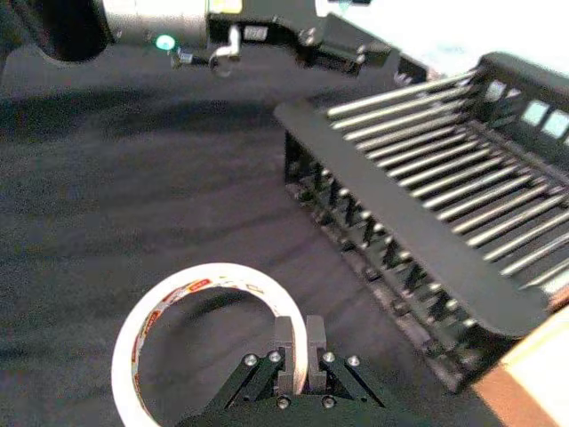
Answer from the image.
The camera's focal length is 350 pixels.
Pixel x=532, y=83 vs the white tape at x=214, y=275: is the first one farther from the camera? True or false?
true
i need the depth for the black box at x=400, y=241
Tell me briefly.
In this image, the depth of the black box at x=400, y=241 is roughly 17.8 centimetres.
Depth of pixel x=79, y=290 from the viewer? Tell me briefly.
Looking through the camera, pixel x=79, y=290 is about 25.8 centimetres away.
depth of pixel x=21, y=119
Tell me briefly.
From the viewpoint of this photo, pixel x=21, y=119 is 43.0 centimetres away.
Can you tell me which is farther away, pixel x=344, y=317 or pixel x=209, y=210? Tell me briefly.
Between pixel x=344, y=317 and pixel x=209, y=210, the more distant from the lens is pixel x=209, y=210.
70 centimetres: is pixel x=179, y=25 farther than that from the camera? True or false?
false
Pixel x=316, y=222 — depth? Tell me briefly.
Along the camera's viewing axis, pixel x=316, y=222 is 30.3 centimetres out.
